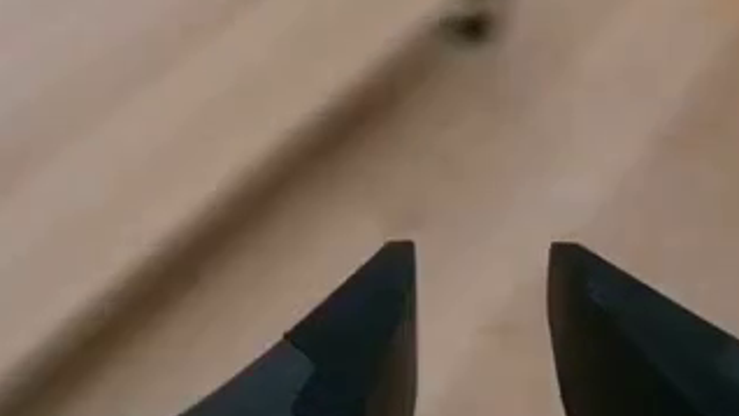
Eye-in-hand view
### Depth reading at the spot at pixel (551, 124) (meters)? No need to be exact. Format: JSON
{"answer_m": 0.30}

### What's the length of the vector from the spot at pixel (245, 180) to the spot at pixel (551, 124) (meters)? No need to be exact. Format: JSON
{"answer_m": 0.13}

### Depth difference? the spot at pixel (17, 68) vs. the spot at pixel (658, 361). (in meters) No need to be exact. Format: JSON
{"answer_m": 0.21}

